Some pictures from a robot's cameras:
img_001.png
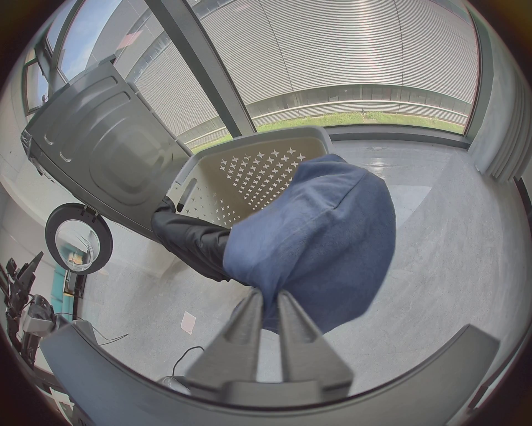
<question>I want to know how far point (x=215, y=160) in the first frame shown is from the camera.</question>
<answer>about 39.9 cm</answer>
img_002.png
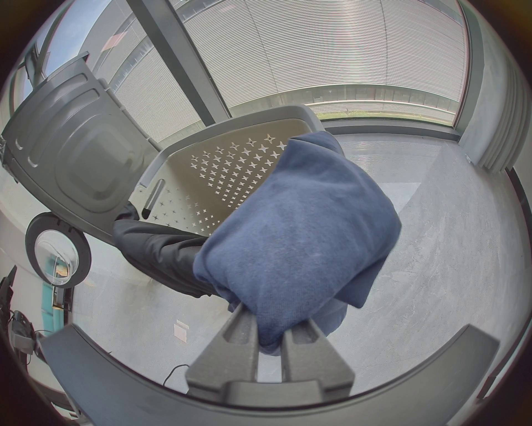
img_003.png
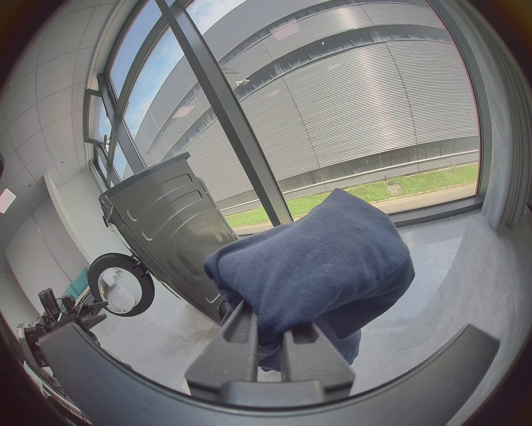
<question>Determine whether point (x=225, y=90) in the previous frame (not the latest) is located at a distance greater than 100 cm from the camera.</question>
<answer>no</answer>
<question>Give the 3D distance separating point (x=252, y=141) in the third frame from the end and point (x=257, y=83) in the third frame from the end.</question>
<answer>about 56.7 cm</answer>
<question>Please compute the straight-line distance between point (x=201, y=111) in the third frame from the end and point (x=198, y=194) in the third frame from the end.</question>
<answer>about 70.3 cm</answer>
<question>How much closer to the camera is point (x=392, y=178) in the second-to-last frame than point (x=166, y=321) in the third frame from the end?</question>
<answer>6.9 cm</answer>
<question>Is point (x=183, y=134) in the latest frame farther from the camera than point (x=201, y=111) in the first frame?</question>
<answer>yes</answer>
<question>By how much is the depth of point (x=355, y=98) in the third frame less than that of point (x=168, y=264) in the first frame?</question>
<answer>18.0 cm</answer>
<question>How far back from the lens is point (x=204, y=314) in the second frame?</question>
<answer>about 41.4 cm</answer>
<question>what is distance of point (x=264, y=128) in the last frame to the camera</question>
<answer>about 77.4 cm</answer>
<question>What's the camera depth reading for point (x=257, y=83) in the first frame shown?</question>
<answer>about 59.6 cm</answer>
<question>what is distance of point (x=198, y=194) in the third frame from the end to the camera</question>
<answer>about 41.0 cm</answer>
